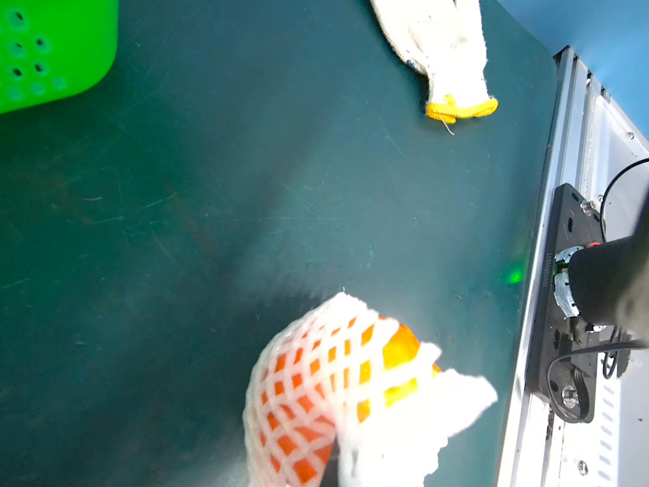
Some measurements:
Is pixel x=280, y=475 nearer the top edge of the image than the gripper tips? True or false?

False.

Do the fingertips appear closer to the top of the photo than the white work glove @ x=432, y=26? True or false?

False.

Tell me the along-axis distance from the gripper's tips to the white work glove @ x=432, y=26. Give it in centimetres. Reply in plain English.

23.4 centimeters forward.

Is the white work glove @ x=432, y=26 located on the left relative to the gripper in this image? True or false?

False

